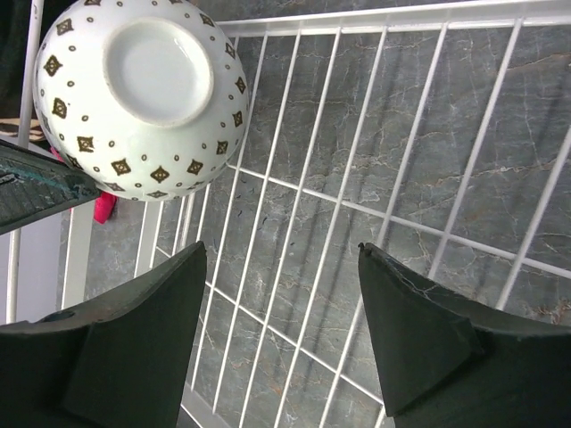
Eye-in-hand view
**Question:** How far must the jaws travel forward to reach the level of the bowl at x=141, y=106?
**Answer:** It's 0.057 m.

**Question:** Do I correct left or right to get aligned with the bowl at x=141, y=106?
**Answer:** Left, as far as I can tell.

